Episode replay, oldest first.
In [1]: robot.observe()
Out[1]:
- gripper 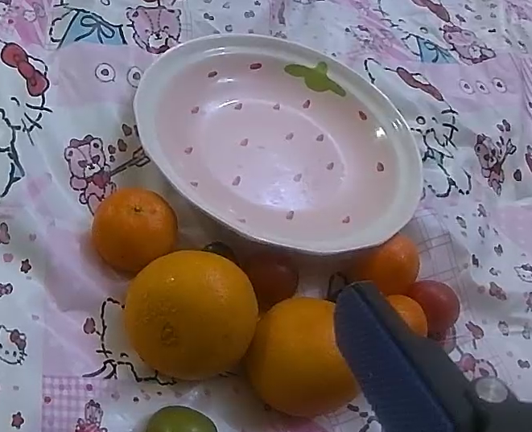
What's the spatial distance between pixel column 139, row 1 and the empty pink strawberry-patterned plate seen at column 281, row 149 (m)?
Straight line: 0.177 m.

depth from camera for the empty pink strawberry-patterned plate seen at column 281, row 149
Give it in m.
The camera is 0.344 m from the empty pink strawberry-patterned plate seen at column 281, row 149.

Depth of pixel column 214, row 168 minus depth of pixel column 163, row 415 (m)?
0.105 m farther.

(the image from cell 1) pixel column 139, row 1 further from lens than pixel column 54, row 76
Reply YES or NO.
YES.

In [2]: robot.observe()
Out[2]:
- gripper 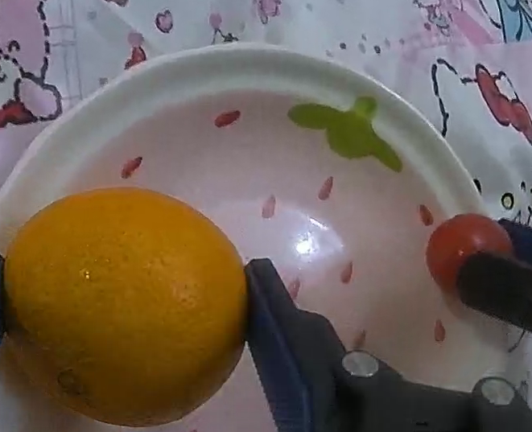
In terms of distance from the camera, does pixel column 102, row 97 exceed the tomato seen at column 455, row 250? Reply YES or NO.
NO.

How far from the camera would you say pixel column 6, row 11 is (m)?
Depth: 0.134 m.

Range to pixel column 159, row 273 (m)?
Pixel column 159, row 273 sits about 0.101 m away.

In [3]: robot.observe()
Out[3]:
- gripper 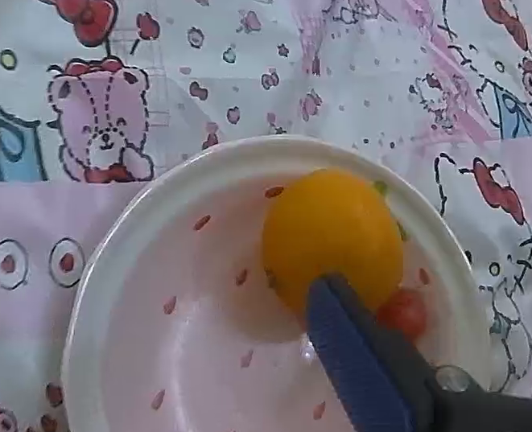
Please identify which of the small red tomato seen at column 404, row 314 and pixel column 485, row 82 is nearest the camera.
That's the small red tomato seen at column 404, row 314.

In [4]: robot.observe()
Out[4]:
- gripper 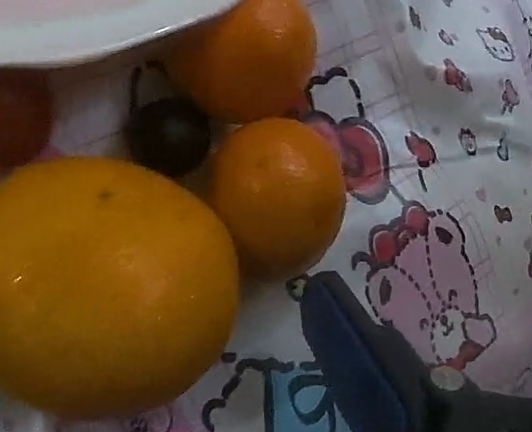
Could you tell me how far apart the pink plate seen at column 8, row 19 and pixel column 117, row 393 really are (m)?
About 0.092 m apart.

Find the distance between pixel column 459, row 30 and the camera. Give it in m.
The depth is 0.183 m.

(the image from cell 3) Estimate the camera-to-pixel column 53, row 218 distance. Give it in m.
0.177 m.

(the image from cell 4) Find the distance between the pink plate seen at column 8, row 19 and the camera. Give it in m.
Close to 0.103 m.

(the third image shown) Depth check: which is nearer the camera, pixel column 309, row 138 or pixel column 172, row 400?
That would be pixel column 172, row 400.

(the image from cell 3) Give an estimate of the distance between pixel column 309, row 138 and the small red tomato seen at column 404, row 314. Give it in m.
About 0.092 m apart.

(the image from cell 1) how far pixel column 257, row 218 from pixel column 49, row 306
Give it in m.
approx 0.127 m

